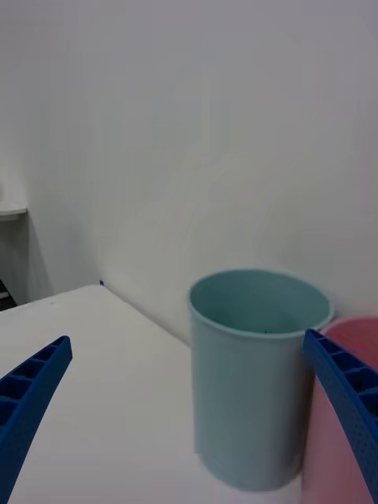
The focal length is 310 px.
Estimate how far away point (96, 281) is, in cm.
91.8
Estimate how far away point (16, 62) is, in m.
1.011
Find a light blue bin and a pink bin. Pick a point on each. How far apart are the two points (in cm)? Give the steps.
Light blue bin: pixel (251, 382), depth: about 31.2 cm
Pink bin: pixel (330, 468), depth: about 25.0 cm
Gap across the image: about 6.9 cm
Depth gap = 31.2 - 25.0 = 6.2 cm
Distance = sqrt(gap across the image^2 + depth gap^2) = sqrt(6.9^2 + 6.2^2) = 9.3 cm
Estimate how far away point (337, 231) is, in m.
0.353
